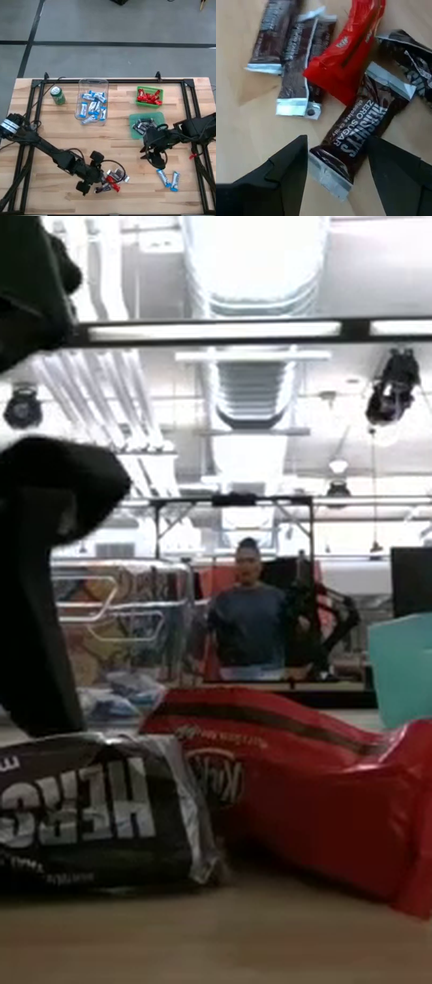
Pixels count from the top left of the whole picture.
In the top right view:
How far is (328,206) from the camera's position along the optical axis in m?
0.11

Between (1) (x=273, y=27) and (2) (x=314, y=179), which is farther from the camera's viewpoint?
(1) (x=273, y=27)

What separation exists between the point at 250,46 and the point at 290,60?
0.148ft

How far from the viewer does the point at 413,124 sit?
0.369 feet

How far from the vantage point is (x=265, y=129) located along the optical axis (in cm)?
13.1

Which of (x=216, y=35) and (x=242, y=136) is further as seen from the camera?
(x=216, y=35)

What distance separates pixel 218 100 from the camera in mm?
144

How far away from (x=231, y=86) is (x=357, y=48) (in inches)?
3.78

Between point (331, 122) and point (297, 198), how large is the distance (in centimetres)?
5.4

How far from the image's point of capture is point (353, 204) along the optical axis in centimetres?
10.9

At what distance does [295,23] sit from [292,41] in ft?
0.05

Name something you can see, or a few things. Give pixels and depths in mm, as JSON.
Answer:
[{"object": "black-and-silver candy", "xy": [358, 132], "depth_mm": 109}]

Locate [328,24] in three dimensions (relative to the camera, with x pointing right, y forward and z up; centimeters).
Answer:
(0.3, 12.9, 5.5)

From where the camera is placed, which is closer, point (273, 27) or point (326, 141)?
point (326, 141)

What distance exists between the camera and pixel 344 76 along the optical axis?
0.367 feet

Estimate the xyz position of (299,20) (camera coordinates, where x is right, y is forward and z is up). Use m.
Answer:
(-0.017, 0.138, 0.062)

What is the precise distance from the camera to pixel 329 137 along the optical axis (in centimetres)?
11.4

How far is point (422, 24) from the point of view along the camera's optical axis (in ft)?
0.41
